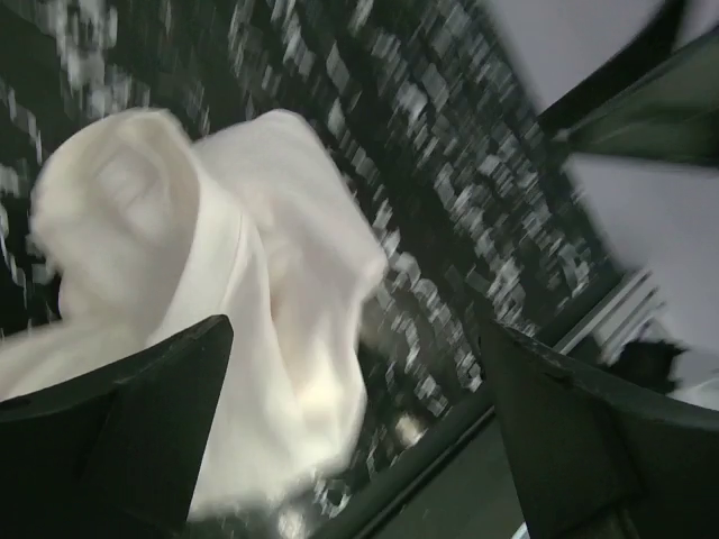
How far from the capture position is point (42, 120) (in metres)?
0.344

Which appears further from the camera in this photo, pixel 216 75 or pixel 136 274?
pixel 216 75

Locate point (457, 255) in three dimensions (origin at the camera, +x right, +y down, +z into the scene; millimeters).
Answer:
(117, -22, 533)

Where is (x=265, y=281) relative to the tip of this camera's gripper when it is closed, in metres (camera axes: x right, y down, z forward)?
(-0.077, -0.013, 0.211)

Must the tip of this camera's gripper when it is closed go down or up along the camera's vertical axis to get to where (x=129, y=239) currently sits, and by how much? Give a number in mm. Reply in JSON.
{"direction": "up", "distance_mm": 46}

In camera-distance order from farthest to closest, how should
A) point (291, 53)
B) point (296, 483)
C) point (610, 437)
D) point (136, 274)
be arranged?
1. point (291, 53)
2. point (296, 483)
3. point (136, 274)
4. point (610, 437)

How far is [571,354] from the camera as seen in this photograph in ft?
1.951

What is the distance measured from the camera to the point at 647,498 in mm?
66

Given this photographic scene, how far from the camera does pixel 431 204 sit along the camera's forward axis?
52.8 centimetres

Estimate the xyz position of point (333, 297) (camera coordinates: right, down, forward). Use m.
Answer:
(-0.025, 0.021, 0.387)

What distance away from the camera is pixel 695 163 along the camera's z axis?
205 millimetres

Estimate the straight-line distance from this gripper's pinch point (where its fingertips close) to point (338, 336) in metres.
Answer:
0.232

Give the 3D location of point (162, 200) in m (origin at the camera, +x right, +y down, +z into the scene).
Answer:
(-0.162, -0.060, 0.355)

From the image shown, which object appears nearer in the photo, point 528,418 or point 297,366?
point 528,418

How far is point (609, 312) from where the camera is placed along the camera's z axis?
66.1 centimetres

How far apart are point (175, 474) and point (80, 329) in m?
0.270

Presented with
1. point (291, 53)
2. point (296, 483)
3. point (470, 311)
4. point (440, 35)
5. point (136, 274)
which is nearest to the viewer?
point (136, 274)

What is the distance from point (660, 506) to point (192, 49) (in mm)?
478

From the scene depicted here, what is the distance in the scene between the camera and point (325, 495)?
1.311ft

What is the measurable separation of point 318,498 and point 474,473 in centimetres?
18.6

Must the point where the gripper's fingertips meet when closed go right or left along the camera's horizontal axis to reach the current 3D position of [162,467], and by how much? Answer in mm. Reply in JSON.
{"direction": "left", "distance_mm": 44}

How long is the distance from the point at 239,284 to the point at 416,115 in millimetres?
329

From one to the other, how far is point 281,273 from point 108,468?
30.9cm

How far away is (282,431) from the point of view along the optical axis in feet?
1.173

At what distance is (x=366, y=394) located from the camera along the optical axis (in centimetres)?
44.2

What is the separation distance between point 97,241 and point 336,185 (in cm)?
22.2

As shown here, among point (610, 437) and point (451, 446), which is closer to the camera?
point (610, 437)
